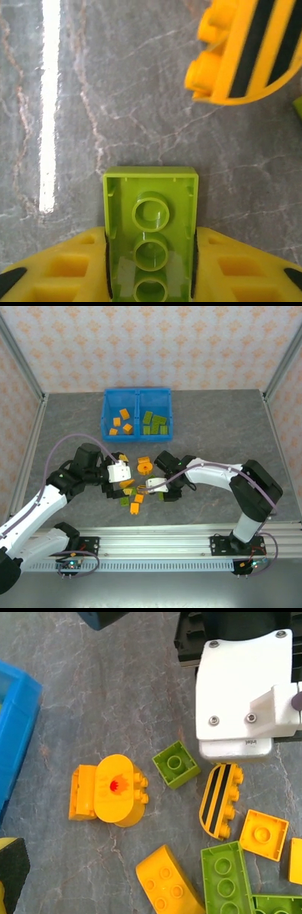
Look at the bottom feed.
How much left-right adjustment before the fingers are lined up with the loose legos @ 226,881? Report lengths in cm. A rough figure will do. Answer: right: 4
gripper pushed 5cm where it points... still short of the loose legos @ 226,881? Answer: yes
